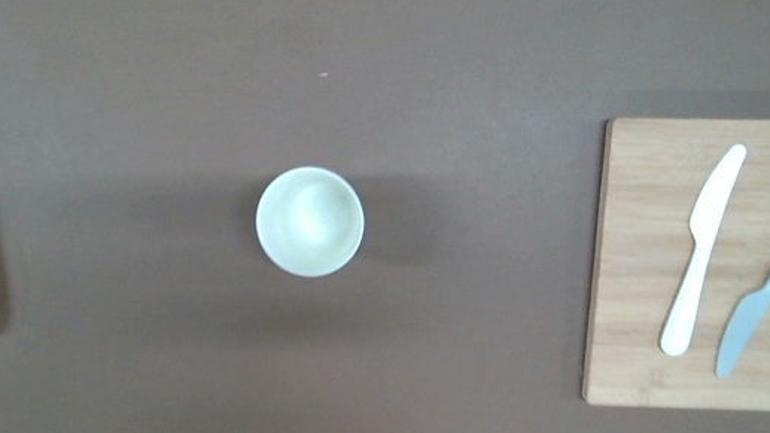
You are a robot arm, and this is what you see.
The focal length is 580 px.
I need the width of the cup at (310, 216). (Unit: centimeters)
Something like 7.7 cm.
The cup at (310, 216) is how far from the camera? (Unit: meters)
Maybe 0.445 m.
